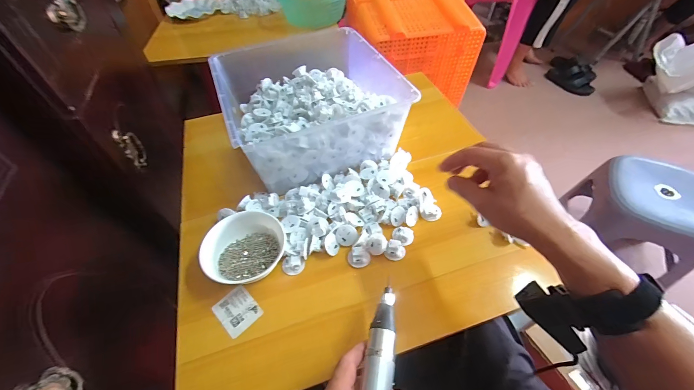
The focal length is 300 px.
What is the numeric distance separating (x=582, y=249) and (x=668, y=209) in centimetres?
72.5

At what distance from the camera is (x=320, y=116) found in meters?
0.502

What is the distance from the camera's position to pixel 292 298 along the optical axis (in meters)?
0.459

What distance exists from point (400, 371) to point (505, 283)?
19.0 cm

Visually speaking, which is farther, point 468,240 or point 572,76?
point 572,76

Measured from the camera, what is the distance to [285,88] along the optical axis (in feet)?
1.990

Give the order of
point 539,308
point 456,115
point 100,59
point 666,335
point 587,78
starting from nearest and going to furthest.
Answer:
point 666,335 → point 539,308 → point 100,59 → point 456,115 → point 587,78

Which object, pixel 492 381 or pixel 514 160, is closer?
pixel 514 160

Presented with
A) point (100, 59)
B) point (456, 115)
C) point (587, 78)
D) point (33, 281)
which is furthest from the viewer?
point (587, 78)

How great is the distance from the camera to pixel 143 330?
643 millimetres

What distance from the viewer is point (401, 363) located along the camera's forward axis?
1.356ft

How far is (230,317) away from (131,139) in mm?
361

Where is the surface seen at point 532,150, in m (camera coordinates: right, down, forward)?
(0.935, -0.226, 1.507)

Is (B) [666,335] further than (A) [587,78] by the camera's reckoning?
No

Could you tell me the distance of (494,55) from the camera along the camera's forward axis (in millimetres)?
1419

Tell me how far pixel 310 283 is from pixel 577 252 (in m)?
0.340

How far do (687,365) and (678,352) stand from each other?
10mm

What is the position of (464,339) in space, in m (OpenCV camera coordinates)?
(0.162, 0.199, 0.412)

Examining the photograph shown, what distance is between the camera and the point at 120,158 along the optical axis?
0.497m

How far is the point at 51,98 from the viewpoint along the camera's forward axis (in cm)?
38.1

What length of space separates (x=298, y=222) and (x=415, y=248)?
0.189m

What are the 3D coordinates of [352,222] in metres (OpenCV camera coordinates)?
(0.008, 0.043, 0.476)

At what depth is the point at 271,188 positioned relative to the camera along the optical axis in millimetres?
519
